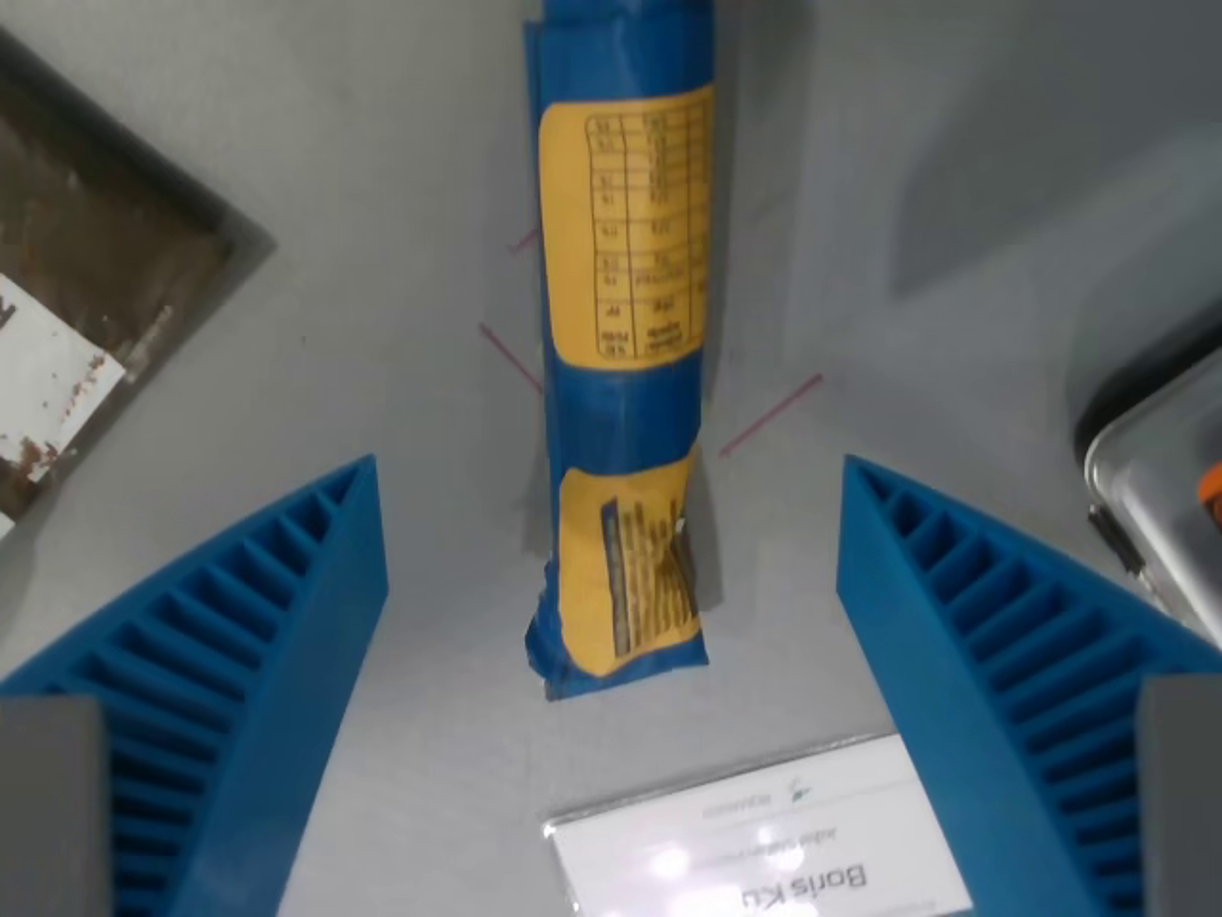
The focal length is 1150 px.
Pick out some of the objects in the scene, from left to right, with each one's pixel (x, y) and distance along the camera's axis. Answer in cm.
- blue and yellow wrapper: [621, 90]; 20.1 cm
- white name badge: [852, 830]; 30.3 cm
- silver metal case: [1144, 470]; 24.6 cm

